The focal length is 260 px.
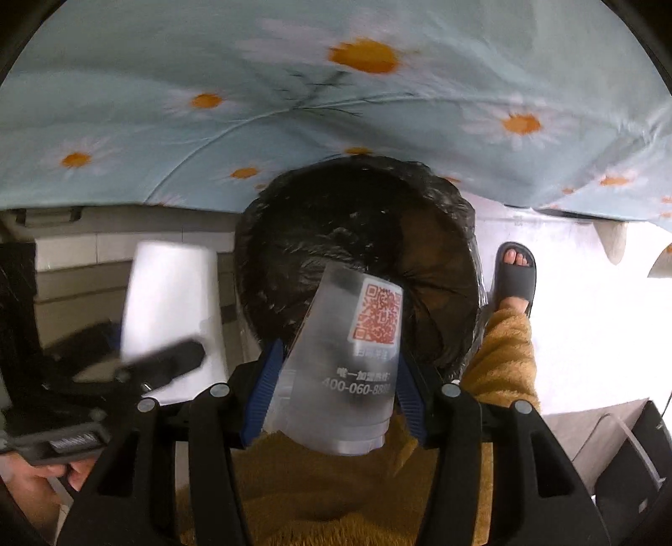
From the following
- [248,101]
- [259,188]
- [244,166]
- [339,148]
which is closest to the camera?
[248,101]

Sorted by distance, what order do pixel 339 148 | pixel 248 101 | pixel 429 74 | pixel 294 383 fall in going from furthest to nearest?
pixel 339 148 → pixel 294 383 → pixel 248 101 → pixel 429 74

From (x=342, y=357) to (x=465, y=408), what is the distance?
55 millimetres

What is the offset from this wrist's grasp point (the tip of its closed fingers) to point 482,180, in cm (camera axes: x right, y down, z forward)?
(10.3, -10.4, 1.8)

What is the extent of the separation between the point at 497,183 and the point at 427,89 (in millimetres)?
117

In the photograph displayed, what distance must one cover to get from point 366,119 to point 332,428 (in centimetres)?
13.3

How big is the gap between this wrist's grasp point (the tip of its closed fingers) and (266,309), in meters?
0.18

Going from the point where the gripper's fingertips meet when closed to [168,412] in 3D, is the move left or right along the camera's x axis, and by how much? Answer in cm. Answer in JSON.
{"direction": "left", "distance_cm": 5.8}

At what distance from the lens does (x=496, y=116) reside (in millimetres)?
66

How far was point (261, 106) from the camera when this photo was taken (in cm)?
8.8

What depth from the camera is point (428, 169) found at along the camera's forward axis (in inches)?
6.04

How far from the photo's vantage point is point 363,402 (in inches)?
3.93

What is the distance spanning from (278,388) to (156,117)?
0.14 metres

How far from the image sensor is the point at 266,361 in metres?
0.10

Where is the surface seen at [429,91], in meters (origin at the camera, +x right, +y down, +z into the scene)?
(0.032, -0.062, 0.064)

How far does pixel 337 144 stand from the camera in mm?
134

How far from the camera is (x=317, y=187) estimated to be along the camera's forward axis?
216 millimetres

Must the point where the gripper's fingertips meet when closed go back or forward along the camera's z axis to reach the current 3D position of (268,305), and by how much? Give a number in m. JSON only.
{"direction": "forward", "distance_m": 0.158}

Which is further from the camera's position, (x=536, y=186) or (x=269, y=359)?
(x=536, y=186)

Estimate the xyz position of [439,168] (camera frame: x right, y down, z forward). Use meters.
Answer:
(0.069, -0.071, 0.145)

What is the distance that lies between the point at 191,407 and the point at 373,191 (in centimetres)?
19.0

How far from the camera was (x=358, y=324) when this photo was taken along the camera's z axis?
0.11 m

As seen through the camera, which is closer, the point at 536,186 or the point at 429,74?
the point at 429,74

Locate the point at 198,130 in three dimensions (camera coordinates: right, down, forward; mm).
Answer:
(-71, -78, 106)

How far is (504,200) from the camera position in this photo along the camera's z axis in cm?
17.6

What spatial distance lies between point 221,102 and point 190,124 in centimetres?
3.0

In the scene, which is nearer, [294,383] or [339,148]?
[294,383]
